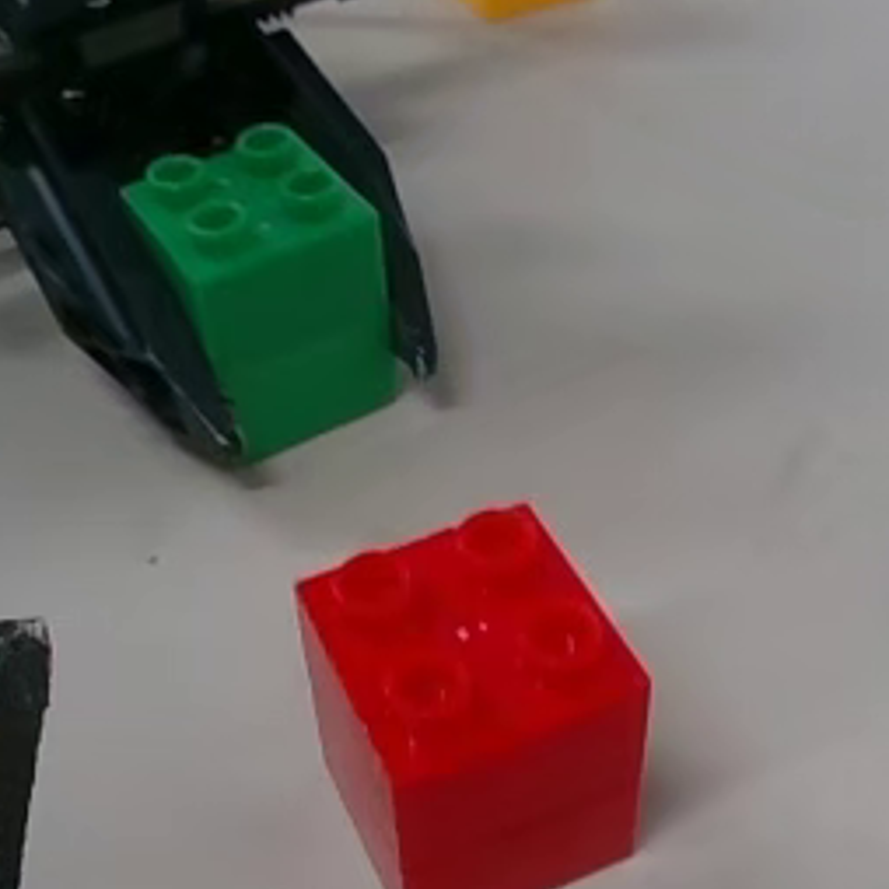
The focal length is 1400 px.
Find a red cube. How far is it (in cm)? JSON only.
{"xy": [477, 687], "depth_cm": 14.8}
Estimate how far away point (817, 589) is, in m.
0.197
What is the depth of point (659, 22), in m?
0.314
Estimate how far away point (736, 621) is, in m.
0.194
